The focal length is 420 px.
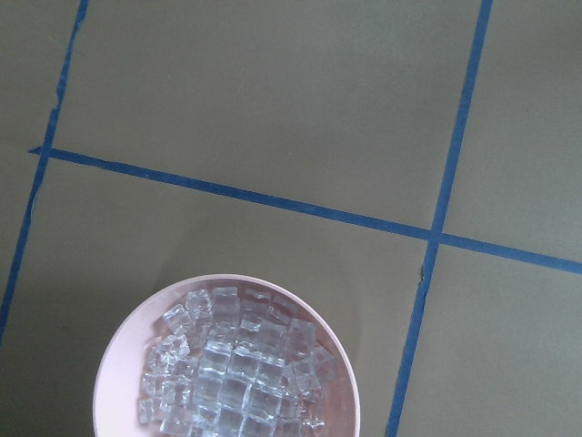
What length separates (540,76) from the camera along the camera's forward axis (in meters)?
0.40

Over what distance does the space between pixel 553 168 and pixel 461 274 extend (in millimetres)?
130

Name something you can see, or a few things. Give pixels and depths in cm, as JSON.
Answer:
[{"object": "ice", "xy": [235, 364], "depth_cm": 35.3}]

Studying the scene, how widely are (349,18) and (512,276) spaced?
0.29 m

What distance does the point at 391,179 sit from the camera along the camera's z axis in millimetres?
404

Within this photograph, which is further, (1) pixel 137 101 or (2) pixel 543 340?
(1) pixel 137 101

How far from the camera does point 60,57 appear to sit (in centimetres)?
44.4

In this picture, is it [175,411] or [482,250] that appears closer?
[175,411]

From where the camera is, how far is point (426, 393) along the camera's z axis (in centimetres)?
39.2

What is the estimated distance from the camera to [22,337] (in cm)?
43.1

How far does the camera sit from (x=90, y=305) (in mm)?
426

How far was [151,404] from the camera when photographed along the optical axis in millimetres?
364

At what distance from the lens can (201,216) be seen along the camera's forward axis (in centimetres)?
42.0

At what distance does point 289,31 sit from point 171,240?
0.24 metres

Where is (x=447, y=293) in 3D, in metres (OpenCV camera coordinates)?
(0.146, 0.072, 0.395)

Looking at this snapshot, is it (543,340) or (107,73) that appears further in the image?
(107,73)

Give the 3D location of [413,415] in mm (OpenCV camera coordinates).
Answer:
(113, 185, 392)

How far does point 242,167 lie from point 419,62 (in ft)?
0.66
